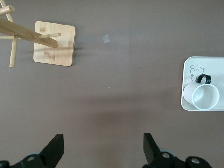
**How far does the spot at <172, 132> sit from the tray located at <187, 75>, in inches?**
9.9

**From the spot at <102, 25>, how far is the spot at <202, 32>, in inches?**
15.5

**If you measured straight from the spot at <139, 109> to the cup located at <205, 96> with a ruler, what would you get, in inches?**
10.8

